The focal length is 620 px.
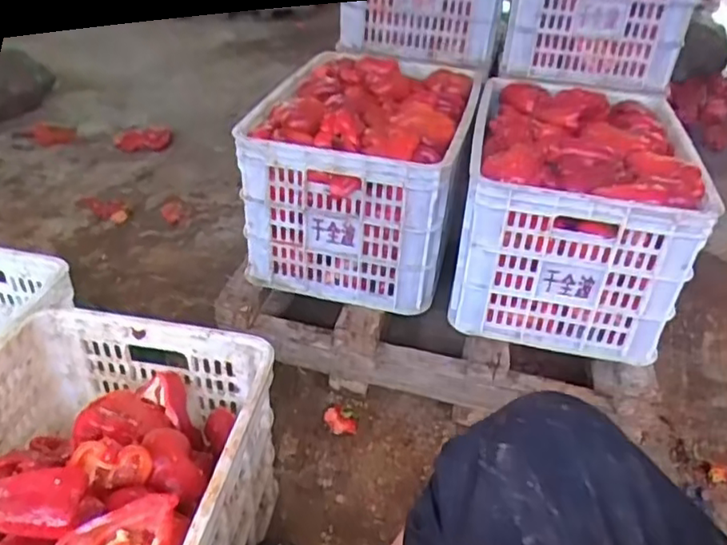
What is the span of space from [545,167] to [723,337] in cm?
73.5

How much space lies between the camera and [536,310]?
3.320 ft

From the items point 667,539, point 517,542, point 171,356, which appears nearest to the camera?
point 667,539

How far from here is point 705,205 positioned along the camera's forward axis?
35.56 inches

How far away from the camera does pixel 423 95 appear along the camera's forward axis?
3.892 ft

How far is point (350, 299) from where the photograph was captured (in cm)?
110.8

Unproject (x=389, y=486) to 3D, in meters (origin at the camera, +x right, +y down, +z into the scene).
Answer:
(0.041, 0.340, 0.991)

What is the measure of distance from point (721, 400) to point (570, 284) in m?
0.480

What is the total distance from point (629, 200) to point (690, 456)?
48.4 cm

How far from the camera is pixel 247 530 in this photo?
0.805m

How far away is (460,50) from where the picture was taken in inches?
53.01

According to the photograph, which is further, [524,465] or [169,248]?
[169,248]

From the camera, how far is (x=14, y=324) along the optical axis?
2.665ft

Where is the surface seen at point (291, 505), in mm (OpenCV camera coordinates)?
(-108, 351, 938)

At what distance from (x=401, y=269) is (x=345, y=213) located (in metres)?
0.133

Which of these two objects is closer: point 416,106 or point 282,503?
point 282,503

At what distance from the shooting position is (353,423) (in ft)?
3.512

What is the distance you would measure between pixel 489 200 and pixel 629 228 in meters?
0.201

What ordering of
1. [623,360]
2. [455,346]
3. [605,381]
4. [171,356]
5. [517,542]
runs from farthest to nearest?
[455,346] > [605,381] > [623,360] > [171,356] > [517,542]

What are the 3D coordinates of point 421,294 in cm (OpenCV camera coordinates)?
(10.0, 3.8, 108.1)

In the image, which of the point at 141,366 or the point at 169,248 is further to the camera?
the point at 169,248

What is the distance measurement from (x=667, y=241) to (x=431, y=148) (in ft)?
1.246

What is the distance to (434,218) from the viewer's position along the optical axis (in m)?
1.017
